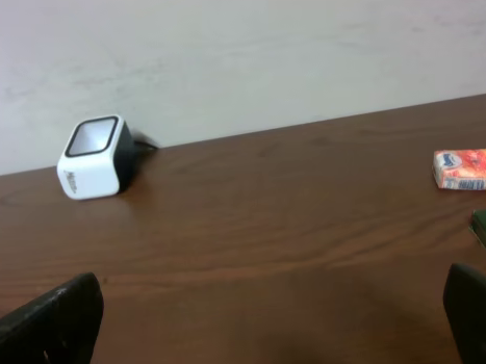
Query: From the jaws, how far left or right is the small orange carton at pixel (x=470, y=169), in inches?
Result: Probably 9.2 inches to the right.
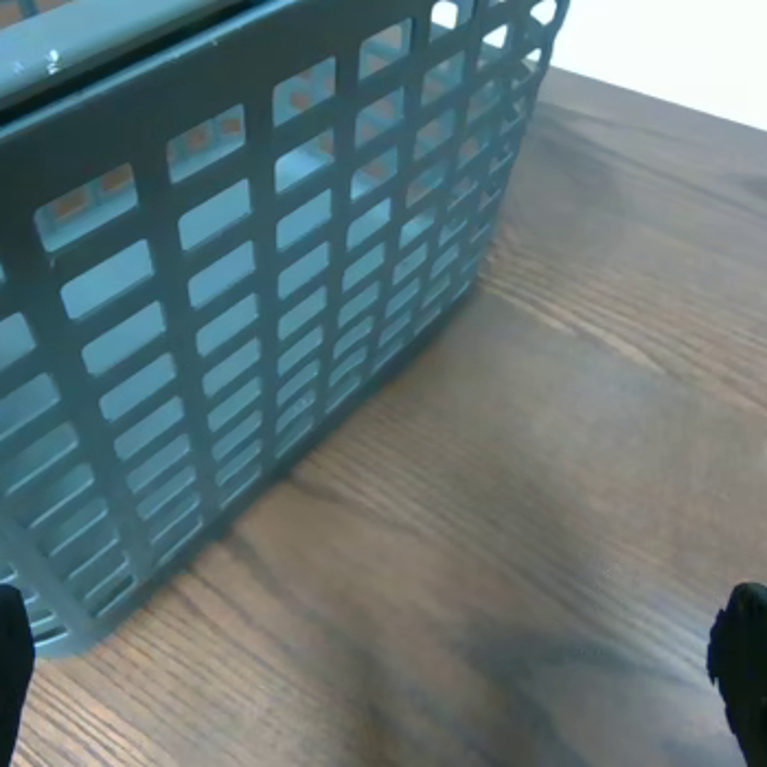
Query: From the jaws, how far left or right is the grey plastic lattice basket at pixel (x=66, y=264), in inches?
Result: Probably 2.7 inches to the left.
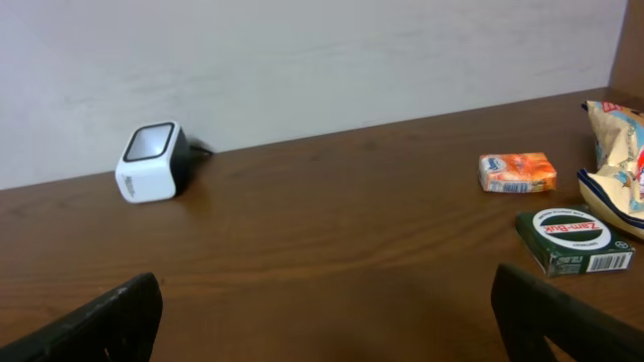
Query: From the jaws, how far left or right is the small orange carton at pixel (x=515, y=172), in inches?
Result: Probably 9.1 inches to the right.
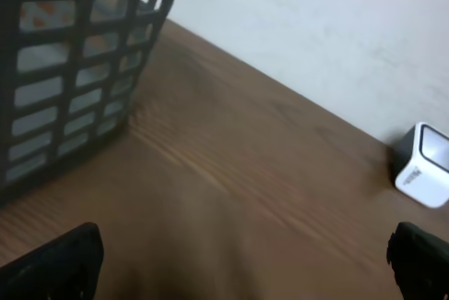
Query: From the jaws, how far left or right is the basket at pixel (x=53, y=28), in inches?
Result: Probably 3.4 inches to the left.
